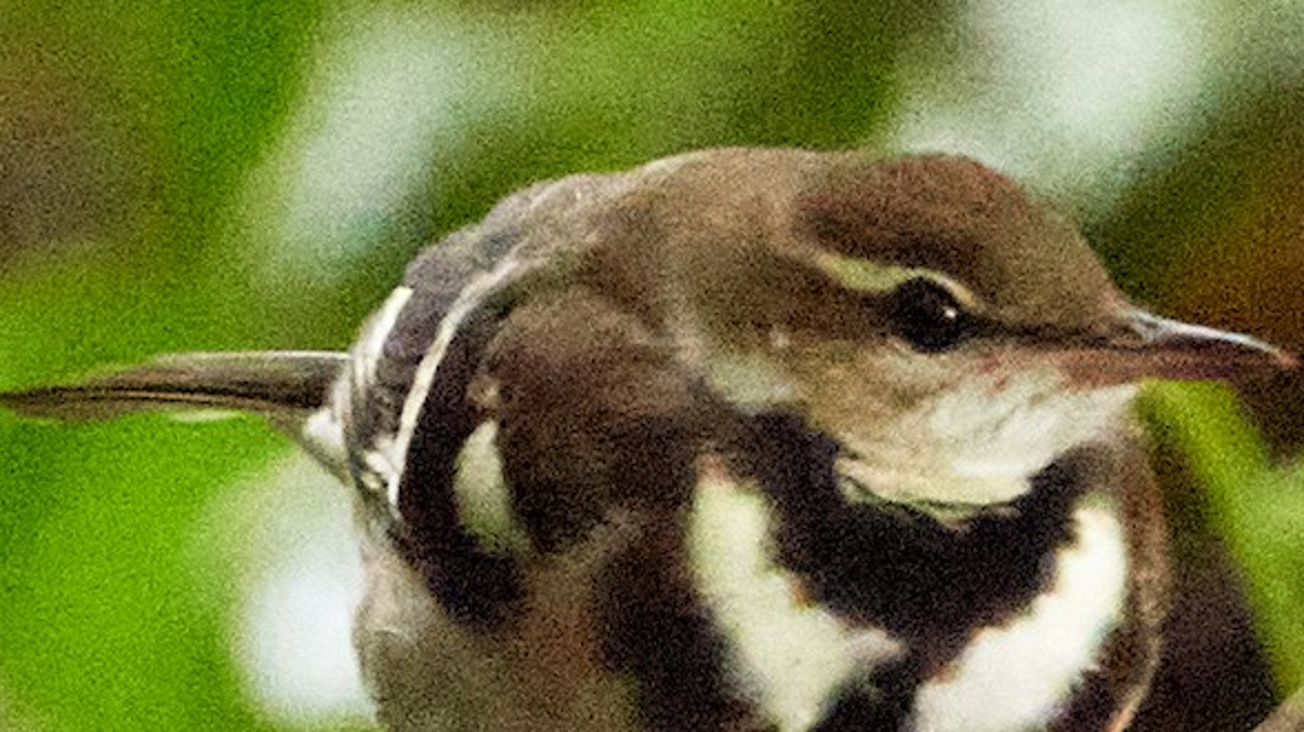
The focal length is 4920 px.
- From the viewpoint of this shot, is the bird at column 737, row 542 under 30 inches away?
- yes
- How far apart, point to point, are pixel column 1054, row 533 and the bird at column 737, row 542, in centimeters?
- 2.5 centimeters
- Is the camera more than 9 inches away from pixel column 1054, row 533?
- yes
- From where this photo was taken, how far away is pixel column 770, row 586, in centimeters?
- 37.0 centimeters
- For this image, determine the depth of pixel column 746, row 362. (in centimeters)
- 37.6 centimeters
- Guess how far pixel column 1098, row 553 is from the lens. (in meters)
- 0.378 meters
